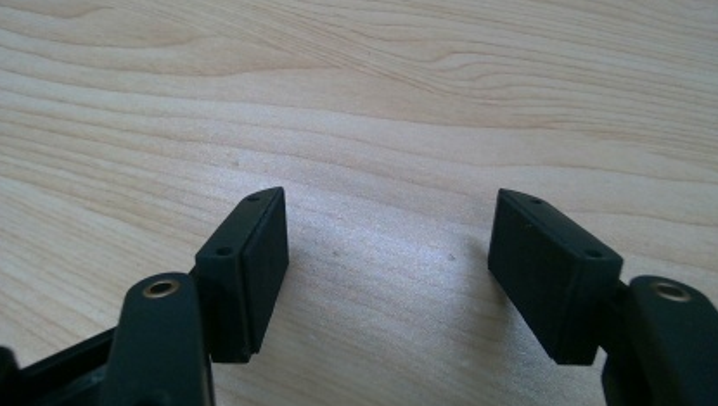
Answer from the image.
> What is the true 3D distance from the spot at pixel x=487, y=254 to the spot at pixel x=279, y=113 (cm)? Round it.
8 centimetres.
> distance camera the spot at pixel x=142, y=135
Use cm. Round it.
13 centimetres.
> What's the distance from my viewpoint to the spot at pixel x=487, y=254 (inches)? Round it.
4 inches.
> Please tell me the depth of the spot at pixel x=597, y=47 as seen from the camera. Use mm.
153 millimetres.
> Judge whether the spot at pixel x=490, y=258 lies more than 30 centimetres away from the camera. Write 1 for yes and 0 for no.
0
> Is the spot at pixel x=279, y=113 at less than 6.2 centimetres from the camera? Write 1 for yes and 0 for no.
0
